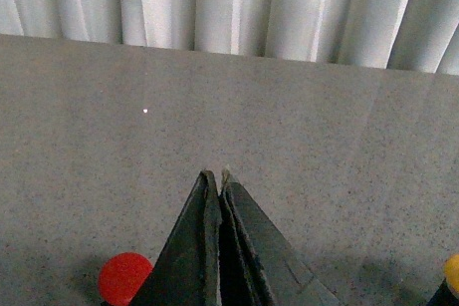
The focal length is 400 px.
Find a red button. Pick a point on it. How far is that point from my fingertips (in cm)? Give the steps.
Where the fingertips would meet: pixel (213, 183), depth: about 10.2 cm
Red button: pixel (124, 278), depth: about 26.4 cm
Forward = object depth - fingertip depth = 26.4 - 10.2 = 16.2 cm
Right of the fingertips: about -4.5 cm
Down from the fingertips: about 9.8 cm
Total distance = sqrt(forward^2 + right^2 + down^2) = sqrt(16.2^2 + (-4.5)^2 + 9.8^2) = 19.5 cm
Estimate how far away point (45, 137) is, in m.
0.517
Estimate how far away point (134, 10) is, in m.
0.710
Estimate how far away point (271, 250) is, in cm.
7.1
